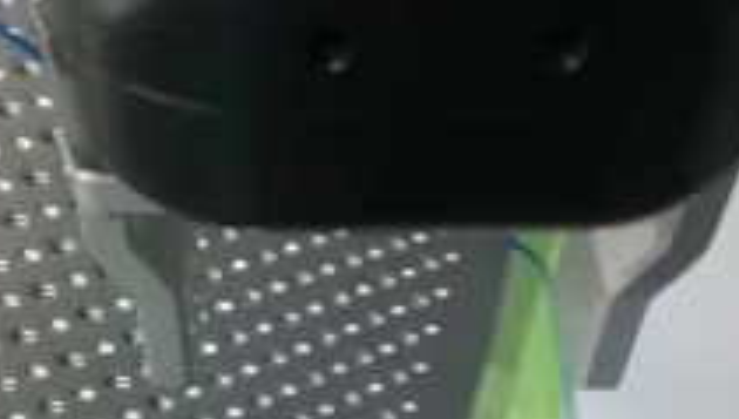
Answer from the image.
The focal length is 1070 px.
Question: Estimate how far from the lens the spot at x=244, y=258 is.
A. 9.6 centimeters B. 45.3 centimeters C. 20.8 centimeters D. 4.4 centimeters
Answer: B

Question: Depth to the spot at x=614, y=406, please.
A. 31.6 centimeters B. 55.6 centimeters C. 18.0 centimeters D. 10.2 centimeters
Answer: B

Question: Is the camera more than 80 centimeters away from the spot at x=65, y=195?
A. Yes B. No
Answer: B

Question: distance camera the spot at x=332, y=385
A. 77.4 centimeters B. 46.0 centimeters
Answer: B

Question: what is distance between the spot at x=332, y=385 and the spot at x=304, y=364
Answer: 1.6 centimeters

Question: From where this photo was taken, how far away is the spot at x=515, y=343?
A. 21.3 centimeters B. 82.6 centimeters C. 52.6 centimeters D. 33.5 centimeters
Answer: C

